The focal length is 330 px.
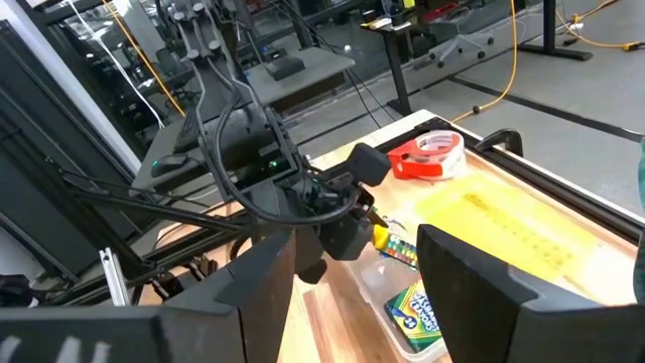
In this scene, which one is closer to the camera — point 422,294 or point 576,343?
point 576,343

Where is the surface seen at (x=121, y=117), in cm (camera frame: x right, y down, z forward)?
(-210.8, -64.9, 328.6)

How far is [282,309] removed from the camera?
3.44 inches

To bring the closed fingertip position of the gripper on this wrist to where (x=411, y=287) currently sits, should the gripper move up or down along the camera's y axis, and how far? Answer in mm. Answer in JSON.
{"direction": "down", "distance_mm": 117}

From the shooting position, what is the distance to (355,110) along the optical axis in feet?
10.489

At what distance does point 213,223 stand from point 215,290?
0.646 meters

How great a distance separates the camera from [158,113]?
11.157ft

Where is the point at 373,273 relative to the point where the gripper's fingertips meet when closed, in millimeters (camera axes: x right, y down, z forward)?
(56, 119, 378)

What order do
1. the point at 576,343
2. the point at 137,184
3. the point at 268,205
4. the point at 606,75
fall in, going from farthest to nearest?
the point at 606,75, the point at 137,184, the point at 268,205, the point at 576,343

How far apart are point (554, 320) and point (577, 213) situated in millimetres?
497

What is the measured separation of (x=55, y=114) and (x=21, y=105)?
0.232 metres

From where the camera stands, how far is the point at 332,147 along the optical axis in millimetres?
2700

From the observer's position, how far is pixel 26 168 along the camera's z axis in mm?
522

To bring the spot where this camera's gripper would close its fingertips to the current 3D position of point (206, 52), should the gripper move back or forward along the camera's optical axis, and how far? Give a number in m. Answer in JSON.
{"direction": "forward", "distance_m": 0.215}

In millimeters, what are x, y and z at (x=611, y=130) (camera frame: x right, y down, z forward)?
(1537, -276, 1756)

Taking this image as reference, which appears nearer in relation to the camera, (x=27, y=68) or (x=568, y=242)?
(x=568, y=242)

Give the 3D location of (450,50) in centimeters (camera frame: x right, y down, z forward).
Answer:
(130.2, -138.9, 345.8)

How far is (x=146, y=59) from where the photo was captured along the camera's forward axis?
3220 millimetres

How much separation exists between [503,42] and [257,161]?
3.821 metres

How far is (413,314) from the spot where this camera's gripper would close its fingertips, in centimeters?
32.5

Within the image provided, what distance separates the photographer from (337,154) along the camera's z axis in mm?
824

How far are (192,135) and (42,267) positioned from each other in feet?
7.877

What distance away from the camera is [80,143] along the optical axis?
8.980 feet

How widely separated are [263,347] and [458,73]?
3485mm

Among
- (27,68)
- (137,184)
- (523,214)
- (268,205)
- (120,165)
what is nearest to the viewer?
(268,205)

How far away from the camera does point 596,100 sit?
2022 mm
